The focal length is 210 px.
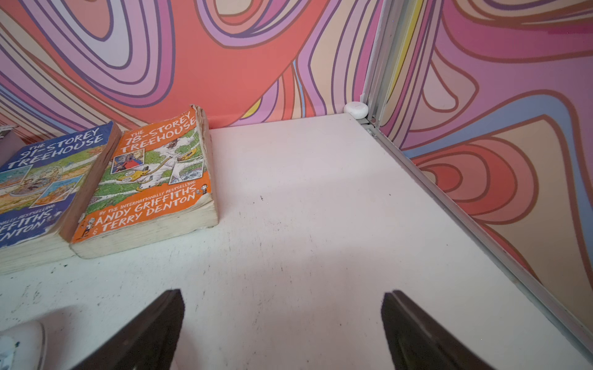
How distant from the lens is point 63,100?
13.33 inches

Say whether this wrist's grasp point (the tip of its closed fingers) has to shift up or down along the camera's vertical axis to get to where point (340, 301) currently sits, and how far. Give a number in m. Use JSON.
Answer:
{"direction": "down", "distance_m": 0.040}

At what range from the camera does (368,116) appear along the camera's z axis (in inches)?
17.59

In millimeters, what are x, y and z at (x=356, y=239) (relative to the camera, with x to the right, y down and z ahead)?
(72, 53, 214)

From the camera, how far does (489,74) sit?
0.233m

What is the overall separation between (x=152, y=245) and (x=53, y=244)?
0.078 m

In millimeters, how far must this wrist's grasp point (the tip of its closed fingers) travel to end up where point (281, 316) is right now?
85

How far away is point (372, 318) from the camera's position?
0.164m

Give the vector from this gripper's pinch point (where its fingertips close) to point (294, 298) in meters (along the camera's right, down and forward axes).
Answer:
(0.006, 0.039, 0.079)

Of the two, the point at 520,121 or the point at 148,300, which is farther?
the point at 520,121

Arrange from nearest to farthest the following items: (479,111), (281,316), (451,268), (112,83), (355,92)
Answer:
(281,316) → (451,268) → (479,111) → (112,83) → (355,92)

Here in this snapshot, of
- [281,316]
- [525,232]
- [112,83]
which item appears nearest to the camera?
[281,316]

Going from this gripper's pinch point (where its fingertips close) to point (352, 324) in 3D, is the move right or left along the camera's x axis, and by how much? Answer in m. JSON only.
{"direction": "right", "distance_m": 0.050}

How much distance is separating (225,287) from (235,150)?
197 millimetres

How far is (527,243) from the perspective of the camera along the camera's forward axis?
0.221 meters

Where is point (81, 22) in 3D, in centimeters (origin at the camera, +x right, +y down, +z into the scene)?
(-29.5, -21.8, 29.8)

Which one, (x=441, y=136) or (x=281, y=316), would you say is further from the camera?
(x=441, y=136)

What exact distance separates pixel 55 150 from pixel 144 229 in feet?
0.682

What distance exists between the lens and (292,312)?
167 mm

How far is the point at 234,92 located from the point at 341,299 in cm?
36.5

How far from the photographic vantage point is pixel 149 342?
7.5 cm

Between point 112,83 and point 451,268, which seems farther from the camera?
point 112,83

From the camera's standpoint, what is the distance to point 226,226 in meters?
0.226

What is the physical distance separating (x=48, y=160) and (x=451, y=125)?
0.532 meters

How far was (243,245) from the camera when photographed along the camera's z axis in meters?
0.210

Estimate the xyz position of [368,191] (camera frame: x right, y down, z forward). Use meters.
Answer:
(0.103, 0.008, 0.261)

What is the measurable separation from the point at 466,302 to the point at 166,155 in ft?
1.111
